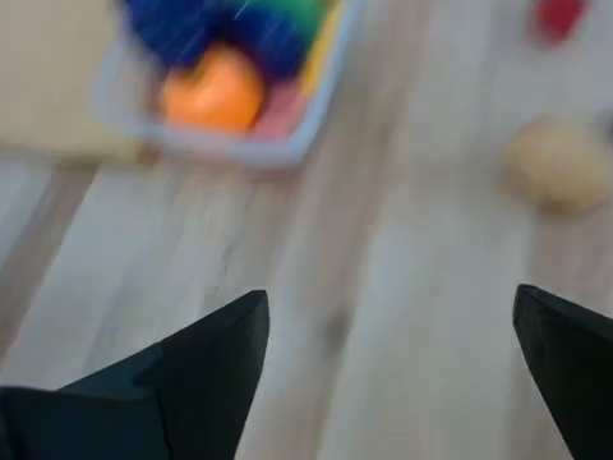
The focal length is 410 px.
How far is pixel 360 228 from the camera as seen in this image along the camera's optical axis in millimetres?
237

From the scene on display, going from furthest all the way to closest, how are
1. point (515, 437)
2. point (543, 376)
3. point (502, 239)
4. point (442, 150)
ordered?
point (442, 150) > point (502, 239) > point (515, 437) > point (543, 376)

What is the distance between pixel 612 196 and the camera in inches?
8.78

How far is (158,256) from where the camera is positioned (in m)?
0.247

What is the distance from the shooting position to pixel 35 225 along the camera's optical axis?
0.263m

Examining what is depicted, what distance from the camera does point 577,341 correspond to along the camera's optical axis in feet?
0.243

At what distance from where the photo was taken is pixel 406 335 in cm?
21.4

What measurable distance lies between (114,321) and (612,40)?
1.175 ft

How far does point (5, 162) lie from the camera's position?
280mm

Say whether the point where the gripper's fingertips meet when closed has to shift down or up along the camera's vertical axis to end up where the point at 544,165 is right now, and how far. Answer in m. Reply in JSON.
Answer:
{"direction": "up", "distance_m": 0.054}

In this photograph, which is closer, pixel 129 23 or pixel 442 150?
pixel 129 23

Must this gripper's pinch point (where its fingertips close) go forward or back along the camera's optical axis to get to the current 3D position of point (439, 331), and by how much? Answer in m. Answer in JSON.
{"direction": "forward", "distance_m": 0.104}

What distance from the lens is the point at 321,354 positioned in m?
0.217

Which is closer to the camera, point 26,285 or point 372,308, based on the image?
point 372,308

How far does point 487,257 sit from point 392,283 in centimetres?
5.5

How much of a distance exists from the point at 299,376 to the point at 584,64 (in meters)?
0.265

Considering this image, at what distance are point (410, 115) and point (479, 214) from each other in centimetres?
7.7

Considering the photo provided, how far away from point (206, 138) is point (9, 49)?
15.9 centimetres

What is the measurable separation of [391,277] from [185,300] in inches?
4.49

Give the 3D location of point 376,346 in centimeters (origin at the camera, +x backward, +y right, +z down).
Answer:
(-21.4, 3.7, 6.1)

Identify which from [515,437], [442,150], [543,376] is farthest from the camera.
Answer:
[442,150]

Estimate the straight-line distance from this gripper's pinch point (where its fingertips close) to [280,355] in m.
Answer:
0.126

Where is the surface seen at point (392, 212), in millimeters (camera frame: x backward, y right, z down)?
(-237, 50, -10)

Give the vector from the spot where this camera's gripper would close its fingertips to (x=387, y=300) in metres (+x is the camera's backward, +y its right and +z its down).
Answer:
(-0.113, 0.022, 0.018)

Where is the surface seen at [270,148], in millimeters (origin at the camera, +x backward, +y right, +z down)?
(-207, -17, -40)

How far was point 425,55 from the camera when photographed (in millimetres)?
270

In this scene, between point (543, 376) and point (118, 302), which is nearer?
point (543, 376)
